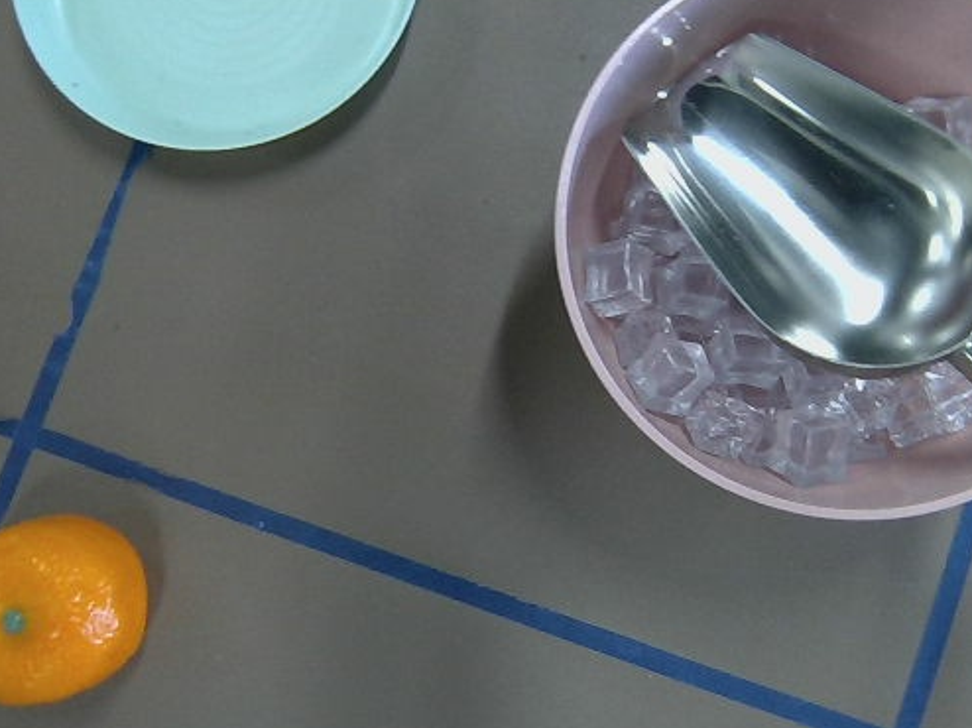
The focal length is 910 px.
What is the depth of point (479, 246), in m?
0.408
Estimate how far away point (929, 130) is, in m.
0.319
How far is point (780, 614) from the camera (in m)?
0.391
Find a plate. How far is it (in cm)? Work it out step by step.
Position in the image: (203, 20)
Endpoints: (18, 20), (406, 20)
Apparent size = 406 − 18 = 388 px
True size ≈ 17.3 cm
Depth = focal length × true size / apparent size = 910 × 17.3 / 388 = 40.6 cm
